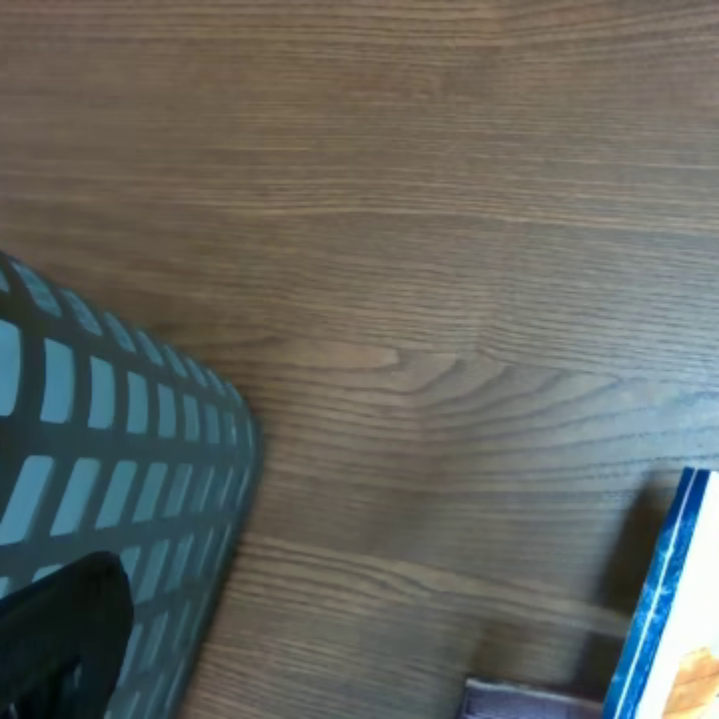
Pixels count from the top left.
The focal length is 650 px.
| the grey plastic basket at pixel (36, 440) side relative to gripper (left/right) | left |
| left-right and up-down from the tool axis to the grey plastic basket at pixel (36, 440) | 4.7 inches to the left and 1.1 inches down |
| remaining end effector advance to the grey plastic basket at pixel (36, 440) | 3.3 inches |
